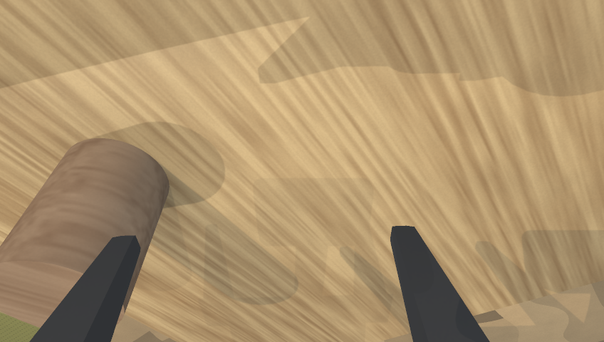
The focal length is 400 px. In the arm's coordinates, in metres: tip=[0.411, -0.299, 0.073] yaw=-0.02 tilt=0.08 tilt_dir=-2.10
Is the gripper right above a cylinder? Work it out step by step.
Cylinder: at (79, 224)
Where the gripper would land: (278, 99)
Offset right in the image ≈ -0.064 m
Offset up in the image ≈ -0.018 m
Image right, in the arm's axes = (cos(yaw), sin(yaw)) = (cos(-0.02), sin(-0.02)) = (1.000, -0.020)
Image up, in the arm's axes = (-sin(yaw), cos(yaw)) = (0.020, 1.000)
Move = offset right * image right + offset up * image up = -0.064 * (1.000, -0.020) + (-0.018) * (0.020, 1.000) = (-0.064, -0.017) m
New position = tip + move = (0.411, -0.299) + (-0.064, -0.017) = (0.347, -0.316) m
Distance to move = sqrt((-0.064)^2 + (-0.017)^2) = 0.066 m
Lined up (within 0.02 m)? 0.066 >= 0.02, so no
